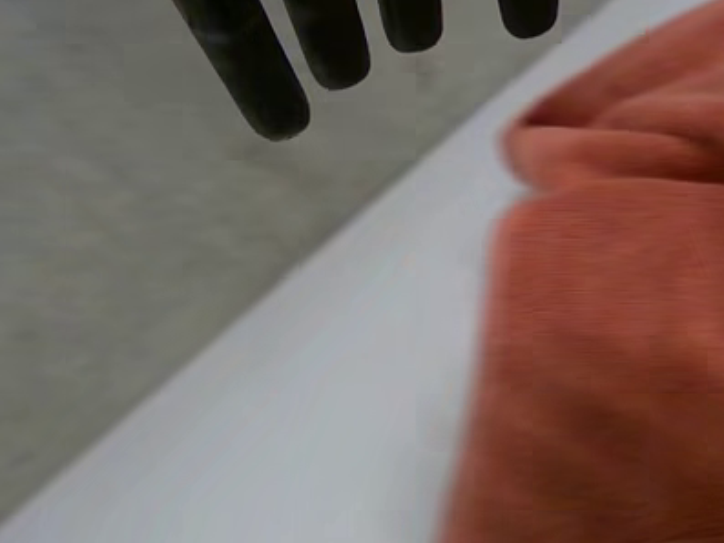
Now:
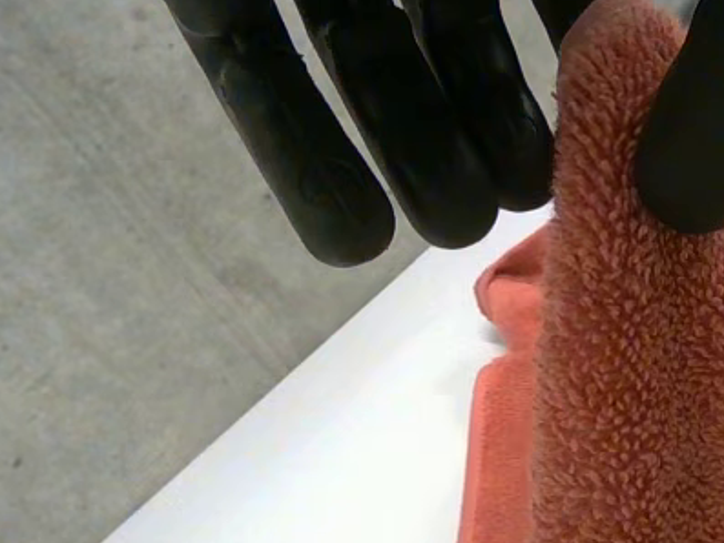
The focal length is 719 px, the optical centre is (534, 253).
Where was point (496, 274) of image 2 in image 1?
[525, 125]
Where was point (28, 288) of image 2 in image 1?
[26, 154]
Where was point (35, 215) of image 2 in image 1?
[30, 75]
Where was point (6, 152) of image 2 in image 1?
out of view
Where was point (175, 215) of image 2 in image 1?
[183, 83]
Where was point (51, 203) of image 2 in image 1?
[47, 62]
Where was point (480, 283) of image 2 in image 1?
[506, 139]
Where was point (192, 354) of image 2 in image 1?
[204, 233]
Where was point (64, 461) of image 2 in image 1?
[73, 339]
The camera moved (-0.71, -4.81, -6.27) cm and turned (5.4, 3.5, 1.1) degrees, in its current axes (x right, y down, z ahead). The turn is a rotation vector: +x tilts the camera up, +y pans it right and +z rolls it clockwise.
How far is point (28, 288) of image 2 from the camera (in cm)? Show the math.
Match in image 1: (26, 154)
Lens distortion: small
Corrected for the turn = (26, 154) rotated by (-5.4, -3.5, -1.1) degrees = (-40, 230)
Disparity in x = -40 − 28 = -68 px
Pixels from centre = -40 − 534 = -574 px
Depth = (focal length × move right − pixels from centre × move ahead) / disparity = (719 × (-0.71) − (-574) × (-6.27)) / (-68) = (-510.49 − 3598.98) / (-68) = -4109.47 / (-68) = 60.4 cm
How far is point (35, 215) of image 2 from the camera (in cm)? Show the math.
Match in image 1: (30, 75)
Lens distortion: small
Corrected for the turn = (30, 75) rotated by (-5.4, -3.5, -1.1) degrees = (-31, 149)
Disparity in x = -31 − 35 = -66 px
Pixels from centre = -31 − 534 = -565 px
Depth = (focal length × move right − pixels from centre × move ahead) / disparity = (719 × (-0.71) − (-565) × (-6.27)) / (-66) = (-510.49 − 3542.55) / (-66) = -4053.04 / (-66) = 61.4 cm
